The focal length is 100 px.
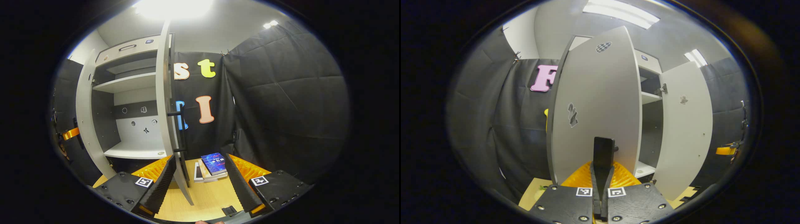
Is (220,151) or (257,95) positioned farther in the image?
(220,151)

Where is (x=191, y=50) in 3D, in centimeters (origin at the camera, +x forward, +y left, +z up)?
(104.7, 9.5, 87.8)

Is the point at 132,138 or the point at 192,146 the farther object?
the point at 192,146

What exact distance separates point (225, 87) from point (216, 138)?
0.654 m

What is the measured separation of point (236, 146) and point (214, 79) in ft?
2.867

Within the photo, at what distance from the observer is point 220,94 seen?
108.3 centimetres

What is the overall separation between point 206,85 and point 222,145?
77.7 centimetres

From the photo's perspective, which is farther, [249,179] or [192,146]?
[192,146]

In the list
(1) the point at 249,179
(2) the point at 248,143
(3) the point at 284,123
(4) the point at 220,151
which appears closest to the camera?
(1) the point at 249,179

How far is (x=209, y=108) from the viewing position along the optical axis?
104.6 centimetres

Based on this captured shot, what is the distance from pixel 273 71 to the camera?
51.0 centimetres

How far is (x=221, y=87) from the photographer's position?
1.087 metres

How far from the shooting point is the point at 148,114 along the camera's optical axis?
678 mm

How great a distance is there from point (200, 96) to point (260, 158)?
2.990 feet

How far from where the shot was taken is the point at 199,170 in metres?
0.647

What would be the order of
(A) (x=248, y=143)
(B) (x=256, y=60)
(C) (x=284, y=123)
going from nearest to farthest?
1. (C) (x=284, y=123)
2. (B) (x=256, y=60)
3. (A) (x=248, y=143)

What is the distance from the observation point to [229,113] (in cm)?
104.4

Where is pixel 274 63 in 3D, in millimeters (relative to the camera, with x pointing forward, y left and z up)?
(477, -520, 387)

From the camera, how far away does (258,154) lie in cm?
72.0

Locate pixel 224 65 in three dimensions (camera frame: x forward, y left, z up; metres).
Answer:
(1.097, -0.312, 0.663)

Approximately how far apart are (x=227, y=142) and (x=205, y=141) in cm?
25.2

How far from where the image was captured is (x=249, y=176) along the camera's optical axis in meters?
0.074

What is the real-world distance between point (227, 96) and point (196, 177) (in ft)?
3.059
